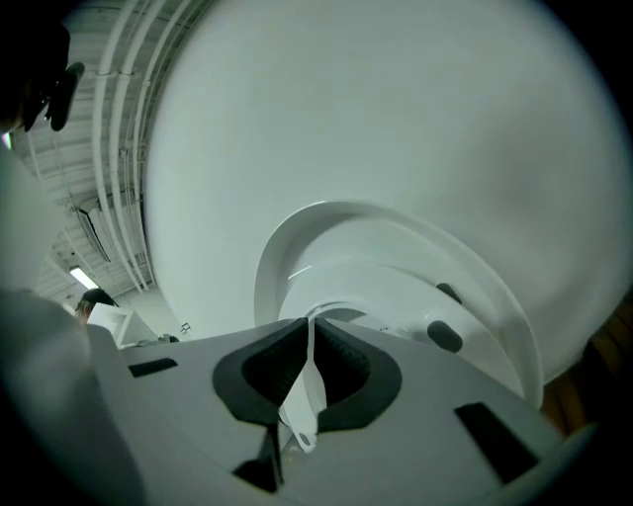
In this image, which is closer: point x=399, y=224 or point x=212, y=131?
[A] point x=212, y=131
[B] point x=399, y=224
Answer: [B]
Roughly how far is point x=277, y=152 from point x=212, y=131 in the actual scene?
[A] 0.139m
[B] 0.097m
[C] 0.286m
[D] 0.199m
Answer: [C]
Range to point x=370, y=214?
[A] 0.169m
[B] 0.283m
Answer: [A]
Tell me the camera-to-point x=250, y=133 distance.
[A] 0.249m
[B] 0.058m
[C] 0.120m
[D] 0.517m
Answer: [A]
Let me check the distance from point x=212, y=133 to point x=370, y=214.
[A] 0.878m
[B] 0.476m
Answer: [B]
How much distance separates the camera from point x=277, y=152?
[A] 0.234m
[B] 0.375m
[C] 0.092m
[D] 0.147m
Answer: [A]
